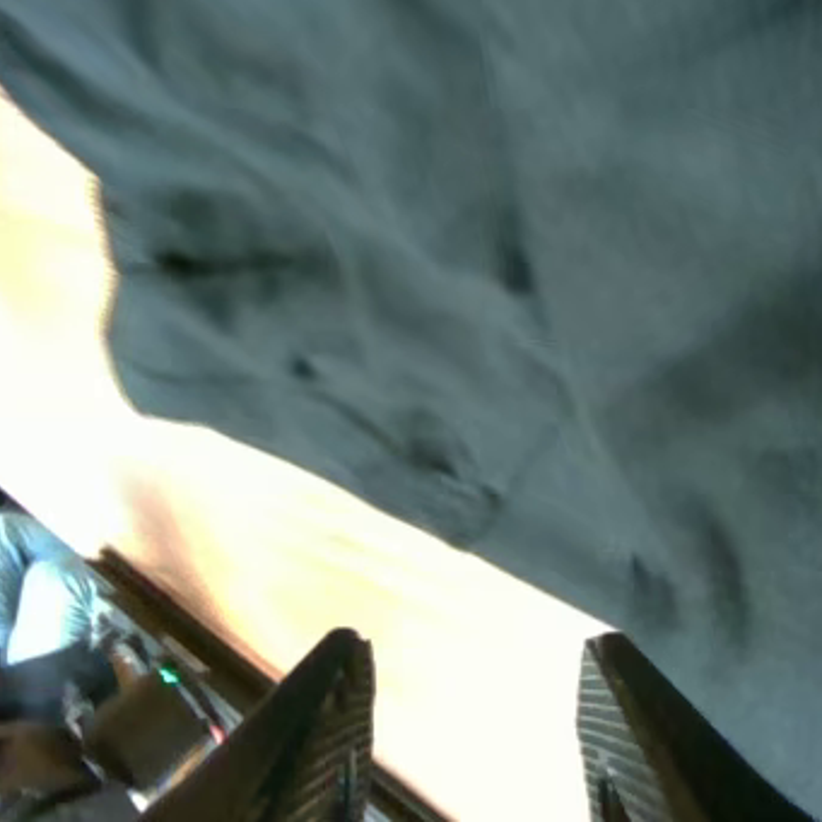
Before grasping, in my camera's picture, do I need to go up or down to point straight at the black fabric at pixel (707,259)? Answer: Up
Suppose you drive the end effector forward by 34 mm. Would you still come up short of the black fabric at pixel (707,259)? Reply YES or NO. Answer: YES
Is the black fabric at pixel (707,259) located on the left relative to the gripper in this image? Reply YES or NO. Answer: NO
